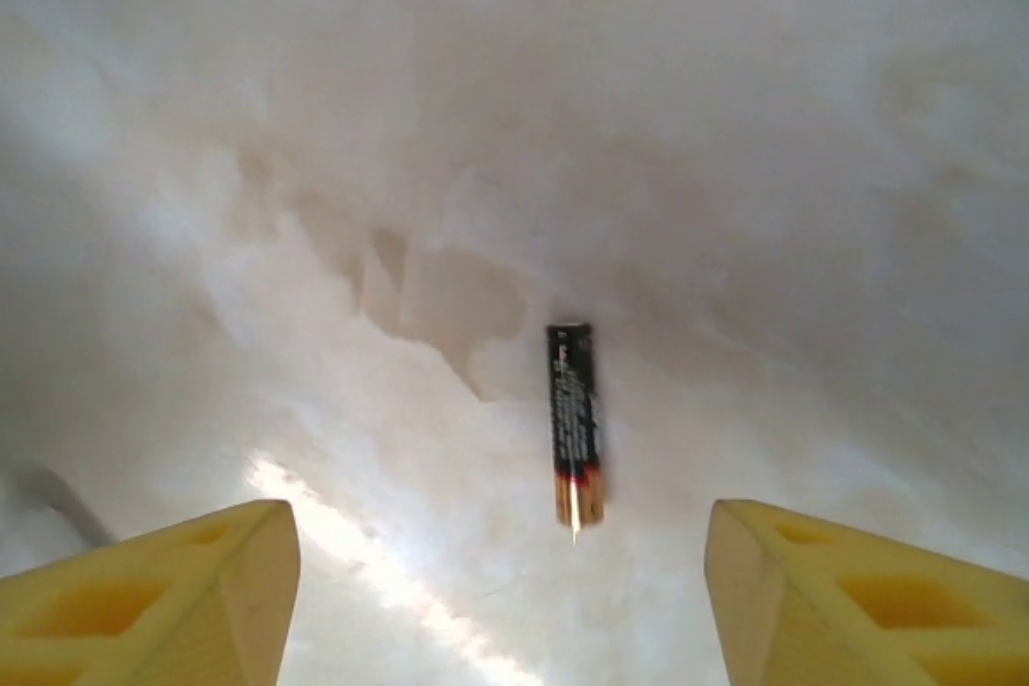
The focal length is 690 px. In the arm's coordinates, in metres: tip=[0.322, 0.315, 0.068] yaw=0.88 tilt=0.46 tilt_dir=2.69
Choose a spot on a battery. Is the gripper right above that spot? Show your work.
Battery: pixel (579, 486)
Where the gripper would land: (534, 427)
Offset right in the image ≈ 0.009 m
Offset up in the image ≈ -0.013 m
Image right, in the arm's axes = (cos(yaw), sin(yaw)) = (cos(0.88), sin(0.88)) = (0.637, 0.771)
Image up, in the arm's axes = (-sin(yaw), cos(yaw)) = (-0.771, 0.637)
Move = offset right · image right + offset up · image up = 0.009 · (0.637, 0.771) + (-0.013) · (-0.771, 0.637) = (0.016, -0.001) m
Target = tip + move = (0.322, 0.315) + (0.016, -0.001) = (0.338, 0.314) m
Distance to move = √(0.016² + (-0.001)²) = 0.016 m
Lined up (within 0.02 m)? 0.016 < 0.02, so yes
